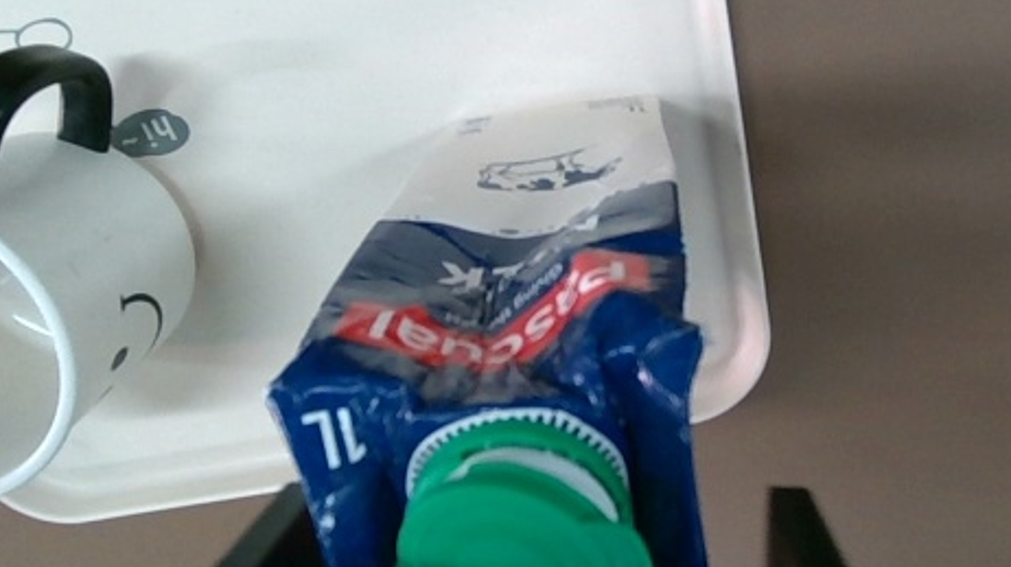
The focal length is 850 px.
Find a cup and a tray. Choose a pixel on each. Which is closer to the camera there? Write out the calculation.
Cup: pixel (49, 248), depth: about 22.8 cm
Tray: pixel (296, 9), depth: about 28.2 cm
Depths: 22.8 < 28.2
Closer to the camera: cup
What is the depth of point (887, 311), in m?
0.316
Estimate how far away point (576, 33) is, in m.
0.285
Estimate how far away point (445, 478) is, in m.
0.110
